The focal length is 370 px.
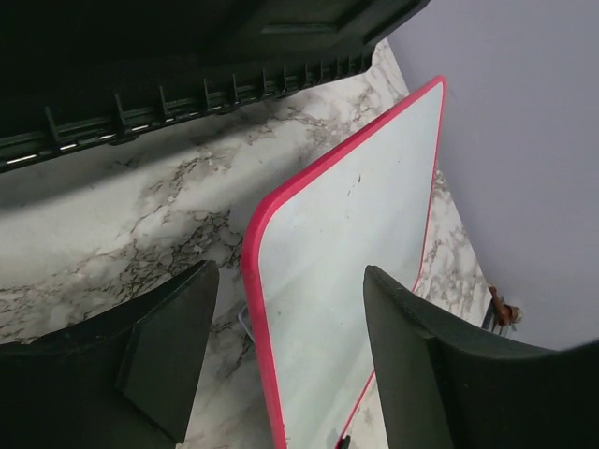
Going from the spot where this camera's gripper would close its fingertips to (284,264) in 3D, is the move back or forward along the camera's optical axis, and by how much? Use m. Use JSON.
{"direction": "forward", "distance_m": 0.021}

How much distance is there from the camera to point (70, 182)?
9.90 inches

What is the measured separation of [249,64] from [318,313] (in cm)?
16.1

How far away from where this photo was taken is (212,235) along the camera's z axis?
12.88 inches

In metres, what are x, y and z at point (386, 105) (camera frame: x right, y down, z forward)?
(0.157, -0.230, 0.680)

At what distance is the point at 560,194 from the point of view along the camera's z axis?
720 millimetres

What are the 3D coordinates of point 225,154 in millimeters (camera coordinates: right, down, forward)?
(-76, -73, 362)

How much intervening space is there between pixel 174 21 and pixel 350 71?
0.242 metres

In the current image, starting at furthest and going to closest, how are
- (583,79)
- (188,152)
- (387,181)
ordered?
(583,79)
(188,152)
(387,181)

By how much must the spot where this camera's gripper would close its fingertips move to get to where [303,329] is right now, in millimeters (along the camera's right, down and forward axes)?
(7, 38, 58)

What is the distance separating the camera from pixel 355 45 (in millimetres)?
343

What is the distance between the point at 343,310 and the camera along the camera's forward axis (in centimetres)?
26.3

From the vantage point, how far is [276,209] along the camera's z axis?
0.154 metres

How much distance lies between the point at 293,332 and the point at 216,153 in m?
0.217

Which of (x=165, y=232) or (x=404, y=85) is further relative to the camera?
(x=404, y=85)

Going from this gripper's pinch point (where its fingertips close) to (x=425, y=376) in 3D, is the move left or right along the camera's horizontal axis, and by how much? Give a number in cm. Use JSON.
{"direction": "right", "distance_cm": 3.2}

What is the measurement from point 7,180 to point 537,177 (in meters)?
0.834

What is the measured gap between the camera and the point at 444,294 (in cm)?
65.1

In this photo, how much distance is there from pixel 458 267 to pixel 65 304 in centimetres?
68.4

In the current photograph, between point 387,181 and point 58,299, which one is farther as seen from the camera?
point 387,181

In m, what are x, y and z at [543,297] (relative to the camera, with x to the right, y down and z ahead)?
(0.538, 0.154, 0.808)

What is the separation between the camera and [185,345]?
0.113m

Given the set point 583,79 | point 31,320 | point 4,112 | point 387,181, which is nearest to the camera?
point 4,112

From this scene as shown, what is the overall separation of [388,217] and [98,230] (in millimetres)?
225

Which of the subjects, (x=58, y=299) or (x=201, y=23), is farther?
(x=58, y=299)

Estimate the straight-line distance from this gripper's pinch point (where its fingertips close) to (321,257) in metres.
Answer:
0.060

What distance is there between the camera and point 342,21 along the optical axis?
261 mm
